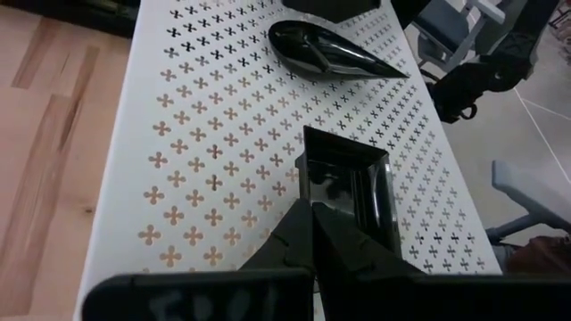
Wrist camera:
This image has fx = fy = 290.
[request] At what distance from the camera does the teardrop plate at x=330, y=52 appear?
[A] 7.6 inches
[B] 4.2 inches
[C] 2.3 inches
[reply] A
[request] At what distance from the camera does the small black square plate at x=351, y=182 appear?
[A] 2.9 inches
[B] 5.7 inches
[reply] B
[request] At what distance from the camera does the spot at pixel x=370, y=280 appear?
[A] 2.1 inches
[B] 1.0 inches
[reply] A
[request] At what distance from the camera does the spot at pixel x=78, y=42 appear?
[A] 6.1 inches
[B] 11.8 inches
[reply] B
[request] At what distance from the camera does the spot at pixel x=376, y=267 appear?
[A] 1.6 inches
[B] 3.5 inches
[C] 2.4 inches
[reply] C
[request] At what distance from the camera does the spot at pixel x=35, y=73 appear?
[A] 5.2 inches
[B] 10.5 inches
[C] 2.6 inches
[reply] B
